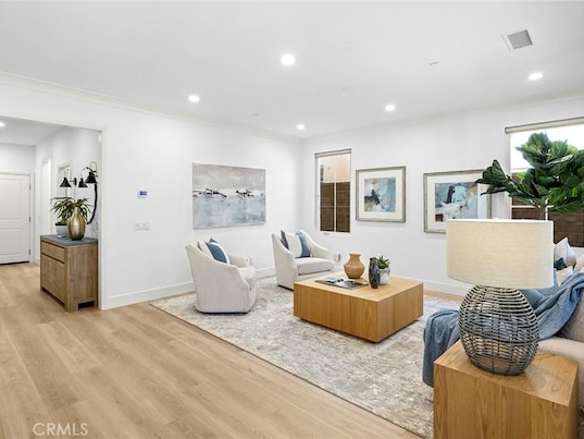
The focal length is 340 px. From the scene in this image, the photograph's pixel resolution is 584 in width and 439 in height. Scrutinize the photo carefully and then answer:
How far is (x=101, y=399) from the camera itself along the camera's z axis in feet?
7.60

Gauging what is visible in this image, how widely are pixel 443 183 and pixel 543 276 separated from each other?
4.05 m

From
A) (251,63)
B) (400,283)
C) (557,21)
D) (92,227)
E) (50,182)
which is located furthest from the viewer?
(50,182)

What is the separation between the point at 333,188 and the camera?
6.69 meters

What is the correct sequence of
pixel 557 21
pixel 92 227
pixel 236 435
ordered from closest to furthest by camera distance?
pixel 236 435 < pixel 557 21 < pixel 92 227

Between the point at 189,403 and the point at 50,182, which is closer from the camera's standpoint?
the point at 189,403

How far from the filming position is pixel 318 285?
381 cm

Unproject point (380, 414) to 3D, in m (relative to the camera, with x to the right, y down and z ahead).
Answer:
(0.56, 1.24, 2.18)

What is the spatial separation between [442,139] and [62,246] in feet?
18.2

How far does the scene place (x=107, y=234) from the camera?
14.1 feet

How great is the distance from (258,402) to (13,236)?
7.89 meters

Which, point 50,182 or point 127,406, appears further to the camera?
point 50,182

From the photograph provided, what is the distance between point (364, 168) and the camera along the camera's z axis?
6149 mm

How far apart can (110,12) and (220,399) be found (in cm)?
287

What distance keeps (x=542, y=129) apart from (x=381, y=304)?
333 centimetres

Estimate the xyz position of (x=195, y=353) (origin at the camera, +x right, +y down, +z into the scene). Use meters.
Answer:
(-0.88, 1.21, 3.05)

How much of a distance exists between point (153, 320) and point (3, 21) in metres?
3.06

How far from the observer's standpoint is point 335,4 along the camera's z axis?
2373 mm

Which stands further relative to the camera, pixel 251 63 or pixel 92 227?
pixel 92 227

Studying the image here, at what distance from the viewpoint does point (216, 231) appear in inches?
219

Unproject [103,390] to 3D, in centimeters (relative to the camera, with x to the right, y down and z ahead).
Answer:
(-136, 124, 242)

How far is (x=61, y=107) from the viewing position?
391cm

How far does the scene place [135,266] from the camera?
457 centimetres
